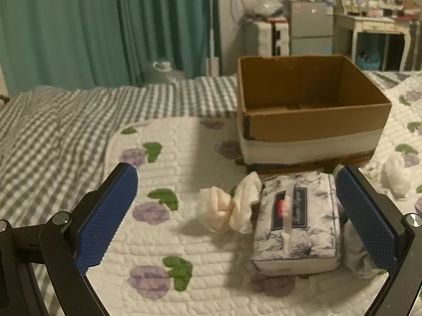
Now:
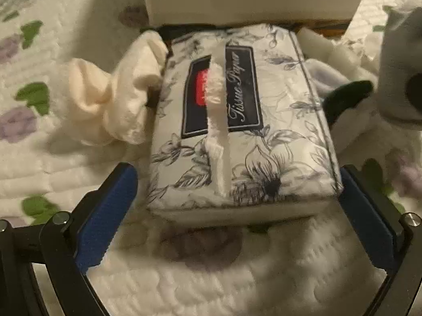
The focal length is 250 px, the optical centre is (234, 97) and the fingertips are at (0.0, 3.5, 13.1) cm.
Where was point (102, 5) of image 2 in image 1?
[205, 139]
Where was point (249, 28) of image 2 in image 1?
[306, 174]
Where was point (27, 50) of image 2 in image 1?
[153, 164]
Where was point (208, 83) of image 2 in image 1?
[284, 206]
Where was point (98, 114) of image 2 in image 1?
[224, 217]
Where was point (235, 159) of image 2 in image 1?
[293, 240]
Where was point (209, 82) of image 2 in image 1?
[284, 205]
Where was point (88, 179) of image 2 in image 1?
[210, 249]
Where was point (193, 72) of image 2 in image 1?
[276, 199]
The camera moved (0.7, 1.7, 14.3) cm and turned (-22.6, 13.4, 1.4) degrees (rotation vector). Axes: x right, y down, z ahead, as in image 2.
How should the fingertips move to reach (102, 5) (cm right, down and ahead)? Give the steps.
Match in image 1: (205, 139)
Lens distortion: too large to triangulate
Depth by eye ~ 23.9 cm
Right of the camera ~ -14.9 cm
Down from the camera ~ -10.4 cm
Offset = (right, down, depth) - fingertips = (-14.9, -10.4, 23.9) - (0.0, 3.5, 13.1) = (-14.9, -13.9, 10.8) cm
Would the fingertips close on that exact spot? no
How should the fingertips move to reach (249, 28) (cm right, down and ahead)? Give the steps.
Match in image 1: (306, 174)
Lens distortion: too large to triangulate
Depth by eye ~ 14.6 cm
Right of the camera ~ 0.9 cm
Down from the camera ~ -4.2 cm
Offset = (right, down, depth) - fingertips = (0.9, -4.2, 14.6) - (0.0, 3.5, 13.1) = (0.9, -7.7, 1.5) cm
Would the fingertips close on that exact spot? no
